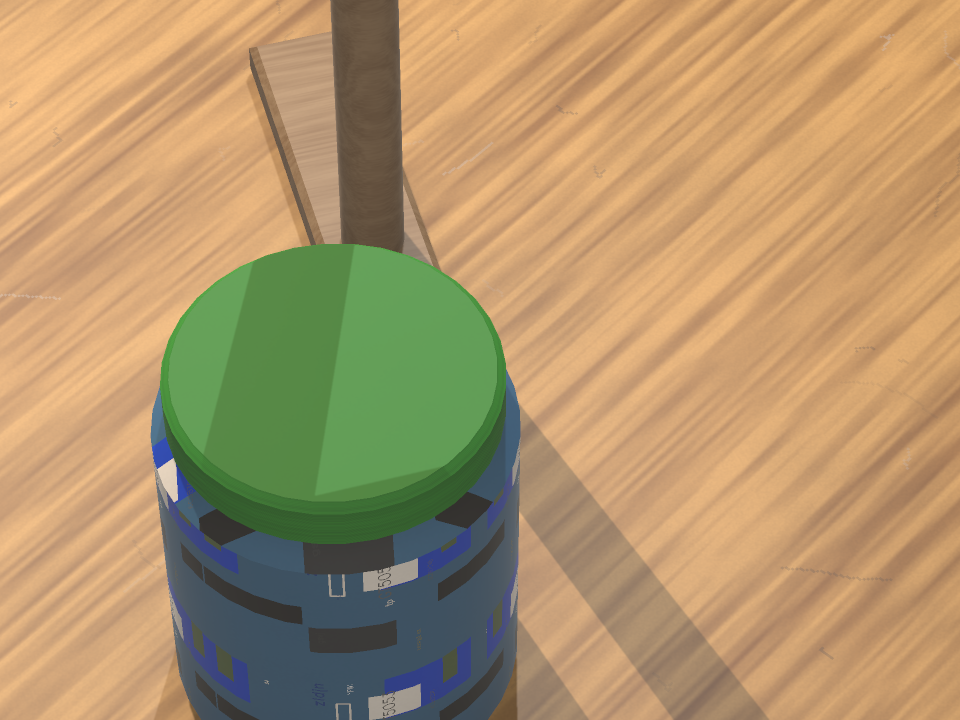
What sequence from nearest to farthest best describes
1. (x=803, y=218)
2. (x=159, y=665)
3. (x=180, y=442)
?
(x=180, y=442) → (x=159, y=665) → (x=803, y=218)

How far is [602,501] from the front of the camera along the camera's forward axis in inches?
35.74

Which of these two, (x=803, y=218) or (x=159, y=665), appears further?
(x=803, y=218)

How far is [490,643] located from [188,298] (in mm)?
165

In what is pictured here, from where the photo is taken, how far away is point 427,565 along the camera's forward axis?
0.786 metres

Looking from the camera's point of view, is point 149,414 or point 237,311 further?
point 149,414

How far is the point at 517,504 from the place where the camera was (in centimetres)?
81.9

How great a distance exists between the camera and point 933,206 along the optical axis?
3.187 ft

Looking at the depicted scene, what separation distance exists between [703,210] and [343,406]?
21.5cm

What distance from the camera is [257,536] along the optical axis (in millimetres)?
780

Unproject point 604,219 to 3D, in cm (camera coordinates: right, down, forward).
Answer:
(3.4, -3.9, 96.8)

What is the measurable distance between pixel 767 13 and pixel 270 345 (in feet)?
0.909

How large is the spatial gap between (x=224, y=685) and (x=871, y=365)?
21.0cm

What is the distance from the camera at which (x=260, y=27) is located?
1014mm

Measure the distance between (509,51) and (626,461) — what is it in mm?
151

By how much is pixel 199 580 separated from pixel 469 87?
0.242m

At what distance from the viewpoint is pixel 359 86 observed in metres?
0.890

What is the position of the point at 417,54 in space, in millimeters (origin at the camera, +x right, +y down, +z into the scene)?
(-18, -88, 1008)

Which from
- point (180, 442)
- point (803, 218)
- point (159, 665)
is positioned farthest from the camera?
point (803, 218)

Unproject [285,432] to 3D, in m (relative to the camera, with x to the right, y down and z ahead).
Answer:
(-0.043, 0.016, 0.778)

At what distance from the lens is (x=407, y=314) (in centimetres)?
80.0

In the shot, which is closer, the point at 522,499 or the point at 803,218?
the point at 522,499

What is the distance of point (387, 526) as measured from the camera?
0.774 metres
